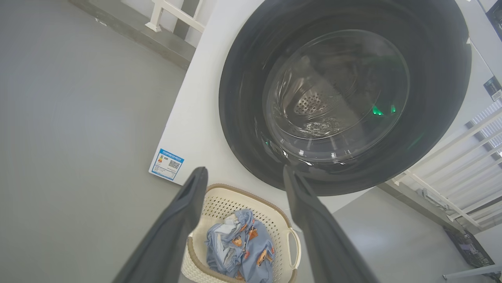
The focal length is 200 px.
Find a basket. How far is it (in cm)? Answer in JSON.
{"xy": [251, 200], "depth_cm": 57.1}
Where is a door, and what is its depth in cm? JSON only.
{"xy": [243, 79], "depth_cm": 36.1}
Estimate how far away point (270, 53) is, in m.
0.344
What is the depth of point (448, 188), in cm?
154.7
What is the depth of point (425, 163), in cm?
145.5
